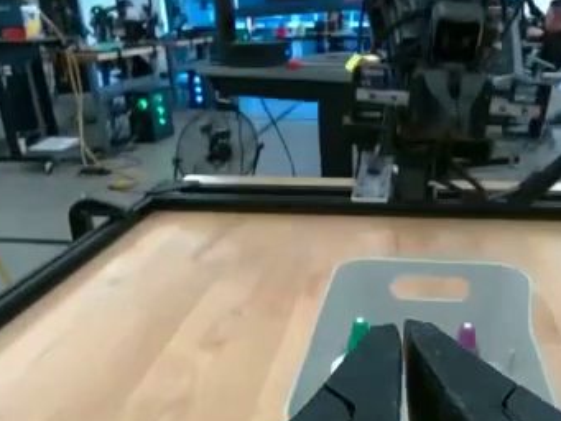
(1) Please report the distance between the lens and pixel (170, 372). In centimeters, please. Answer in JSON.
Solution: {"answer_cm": 41.9}
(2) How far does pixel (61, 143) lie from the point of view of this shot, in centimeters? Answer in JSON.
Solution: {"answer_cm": 405.7}
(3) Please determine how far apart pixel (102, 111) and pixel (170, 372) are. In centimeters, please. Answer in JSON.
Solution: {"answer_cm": 403.0}
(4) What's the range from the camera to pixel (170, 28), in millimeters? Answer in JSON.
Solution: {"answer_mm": 4759}
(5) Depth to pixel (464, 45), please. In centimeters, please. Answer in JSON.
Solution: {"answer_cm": 48.5}
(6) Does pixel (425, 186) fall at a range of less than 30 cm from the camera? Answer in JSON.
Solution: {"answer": false}
